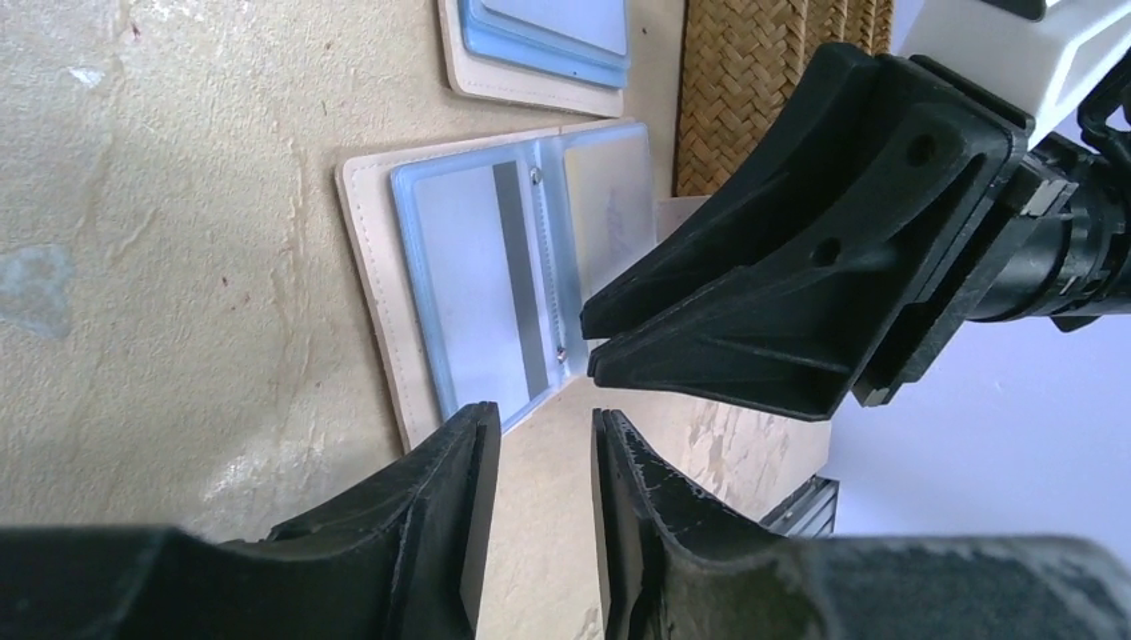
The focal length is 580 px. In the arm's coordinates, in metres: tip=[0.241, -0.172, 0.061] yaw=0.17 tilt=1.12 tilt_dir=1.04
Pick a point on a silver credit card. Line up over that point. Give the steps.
Silver credit card: at (467, 288)
Spot straight below the gripper: (422, 393)
Error right in the image ≈ 0.014 m
Error up in the image ≈ 0.032 m
Image right, in the arm's axes = (cos(yaw), sin(yaw)) = (cos(0.17), sin(0.17)) = (0.986, 0.169)
Image up, in the arm's axes = (-sin(yaw), cos(yaw)) = (-0.169, 0.986)
Move = error right × image right + error up × image up = 0.014 × (0.986, 0.169) + 0.032 × (-0.169, 0.986) = (0.008, 0.034) m
Goal = tip + move = (0.241, -0.172) + (0.008, 0.034) = (0.249, -0.138) m
Length of the move = √(0.008² + 0.034²) = 0.035 m
Already lined up (within 0.02 m)? 0.035 ≥ 0.02, so no
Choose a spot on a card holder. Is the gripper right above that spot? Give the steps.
Card holder: at (379, 307)
Spot straight below the gripper: (422, 393)
Error right in the image ≈ -0.014 m
Error up in the image ≈ 0.028 m
Image right, in the arm's axes = (cos(yaw), sin(yaw)) = (cos(0.17), sin(0.17)) = (0.986, 0.169)
Image up, in the arm's axes = (-sin(yaw), cos(yaw)) = (-0.169, 0.986)
Move = error right × image right + error up × image up = -0.014 × (0.986, 0.169) + 0.028 × (-0.169, 0.986) = (-0.019, 0.025) m
Goal = tip + move = (0.241, -0.172) + (-0.019, 0.025) = (0.222, -0.147) m
Length of the move = √((-0.019)² + 0.025²) = 0.031 m
Lined up (within 0.02 m)? 0.031 ≥ 0.02, so no
